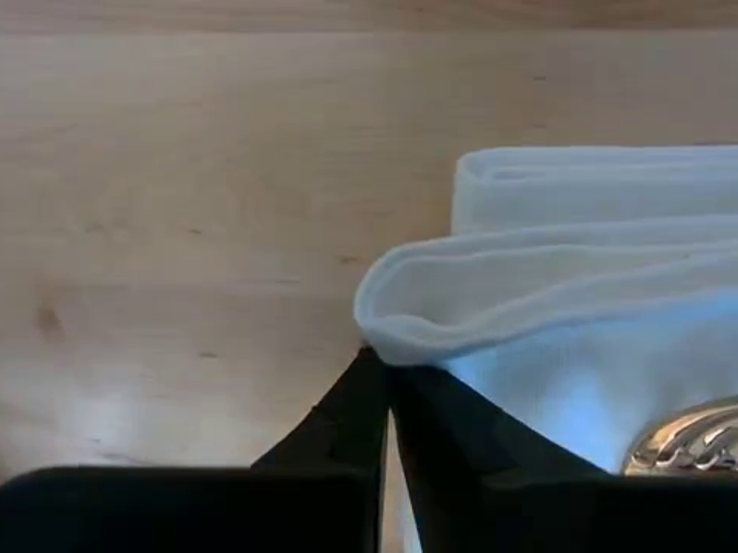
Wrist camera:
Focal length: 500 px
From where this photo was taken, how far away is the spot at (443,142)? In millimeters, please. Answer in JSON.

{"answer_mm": 85}

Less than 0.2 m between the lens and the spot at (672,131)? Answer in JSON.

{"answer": true}

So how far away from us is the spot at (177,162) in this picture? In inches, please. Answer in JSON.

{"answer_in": 3.6}

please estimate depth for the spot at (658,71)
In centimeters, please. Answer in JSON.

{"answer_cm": 7.6}

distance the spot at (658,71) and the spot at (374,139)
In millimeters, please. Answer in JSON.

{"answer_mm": 43}

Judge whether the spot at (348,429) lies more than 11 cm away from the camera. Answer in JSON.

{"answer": false}

